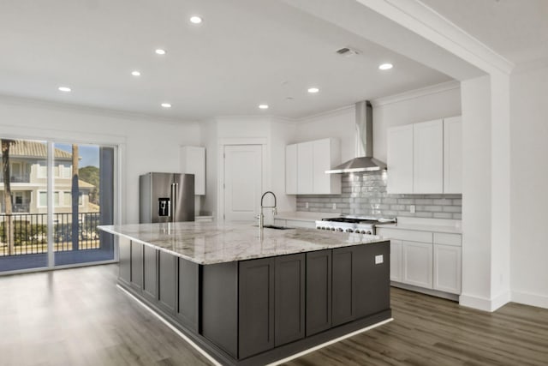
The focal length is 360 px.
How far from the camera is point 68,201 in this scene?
6301 millimetres

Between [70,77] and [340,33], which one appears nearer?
[340,33]

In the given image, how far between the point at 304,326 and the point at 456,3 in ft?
9.22

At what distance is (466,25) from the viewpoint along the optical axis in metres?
3.12

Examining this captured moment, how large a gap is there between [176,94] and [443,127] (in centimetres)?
376

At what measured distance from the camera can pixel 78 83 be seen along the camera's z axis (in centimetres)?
486

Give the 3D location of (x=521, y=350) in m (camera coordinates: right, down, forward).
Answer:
(2.02, 1.36, 2.94)

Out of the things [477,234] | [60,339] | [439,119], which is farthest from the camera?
[439,119]

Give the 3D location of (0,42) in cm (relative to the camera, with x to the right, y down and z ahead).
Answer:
(-267, -137, 352)

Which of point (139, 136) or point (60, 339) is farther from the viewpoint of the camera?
point (139, 136)

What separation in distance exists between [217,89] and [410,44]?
113 inches

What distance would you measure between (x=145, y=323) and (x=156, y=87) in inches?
123

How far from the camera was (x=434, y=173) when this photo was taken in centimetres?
469

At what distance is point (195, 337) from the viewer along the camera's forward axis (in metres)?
3.05

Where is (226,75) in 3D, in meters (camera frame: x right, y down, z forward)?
(-0.60, -1.35, 4.54)

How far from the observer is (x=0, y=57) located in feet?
12.8

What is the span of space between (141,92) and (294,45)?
2713mm

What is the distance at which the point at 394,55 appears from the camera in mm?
3822

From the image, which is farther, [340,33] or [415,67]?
[415,67]

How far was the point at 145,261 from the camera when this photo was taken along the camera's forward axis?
416cm

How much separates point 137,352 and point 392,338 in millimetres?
2166

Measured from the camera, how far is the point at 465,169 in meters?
4.12

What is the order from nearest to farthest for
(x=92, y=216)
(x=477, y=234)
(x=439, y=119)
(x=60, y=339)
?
1. (x=60, y=339)
2. (x=477, y=234)
3. (x=439, y=119)
4. (x=92, y=216)
